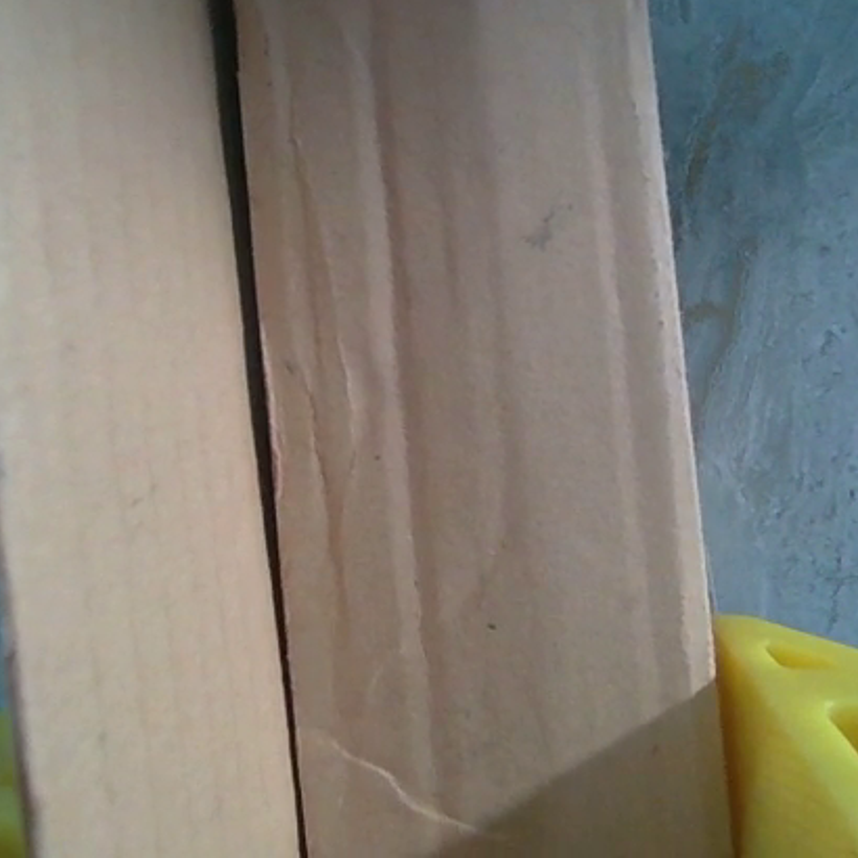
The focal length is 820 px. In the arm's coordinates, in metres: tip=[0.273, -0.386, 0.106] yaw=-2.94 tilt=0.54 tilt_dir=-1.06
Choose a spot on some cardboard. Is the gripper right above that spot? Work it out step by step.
Cardboard: pixel (488, 513)
Going straight down, the gripper lands at: (503, 666)
Error right in the picture ≈ 0.003 m
Error up in the picture ≈ 0.020 m
Picture right, in the arm's axes = (cos(yaw), sin(yaw)) = (cos(-2.94), sin(-2.94)) = (-0.980, -0.200)
Picture up, in the arm's axes = (-sin(yaw), cos(yaw)) = (0.200, -0.980)
Move = error right × picture right + error up × picture up = 0.003 × (-0.980, -0.200) + 0.020 × (0.200, -0.980) = (0.001, -0.020) m
New position = tip + move = (0.273, -0.386) + (0.001, -0.020) = (0.274, -0.406) m
Length of the move = √(0.001² + (-0.020)²) = 0.02002 m
Lined up (within 0.02 m)? 0.02002 ≥ 0.02, so no
